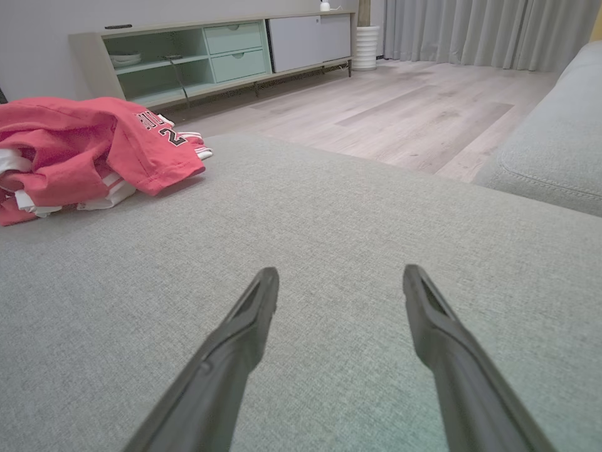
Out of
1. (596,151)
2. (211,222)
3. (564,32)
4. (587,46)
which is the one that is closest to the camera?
(211,222)

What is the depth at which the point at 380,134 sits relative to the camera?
157.9cm

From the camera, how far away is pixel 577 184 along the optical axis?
365 millimetres

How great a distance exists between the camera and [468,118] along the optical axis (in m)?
1.66

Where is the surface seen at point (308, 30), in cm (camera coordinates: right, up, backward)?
(5.9, 142.4, -235.7)

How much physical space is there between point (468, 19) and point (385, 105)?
1.89 m

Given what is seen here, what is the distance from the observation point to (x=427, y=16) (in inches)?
125.23

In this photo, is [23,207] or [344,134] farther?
[344,134]

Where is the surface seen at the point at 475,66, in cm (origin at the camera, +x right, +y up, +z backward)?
(176.0, 162.4, -304.6)

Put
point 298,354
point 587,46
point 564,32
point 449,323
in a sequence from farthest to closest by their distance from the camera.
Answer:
1. point 564,32
2. point 587,46
3. point 298,354
4. point 449,323

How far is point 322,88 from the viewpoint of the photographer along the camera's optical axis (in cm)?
255.5

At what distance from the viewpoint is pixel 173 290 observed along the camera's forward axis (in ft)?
0.70

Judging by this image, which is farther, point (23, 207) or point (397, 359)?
point (23, 207)

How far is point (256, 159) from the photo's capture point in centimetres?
41.3

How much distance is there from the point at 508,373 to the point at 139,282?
235 millimetres

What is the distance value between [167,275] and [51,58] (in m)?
2.09

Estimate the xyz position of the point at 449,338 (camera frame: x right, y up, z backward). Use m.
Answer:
(0.036, -0.027, -0.069)

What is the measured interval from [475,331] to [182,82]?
2171 mm

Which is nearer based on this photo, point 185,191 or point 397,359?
point 397,359

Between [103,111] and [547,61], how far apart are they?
3.64 metres

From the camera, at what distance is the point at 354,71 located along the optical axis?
3092mm

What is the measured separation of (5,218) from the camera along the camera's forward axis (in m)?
0.34

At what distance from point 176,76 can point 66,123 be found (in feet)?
6.11
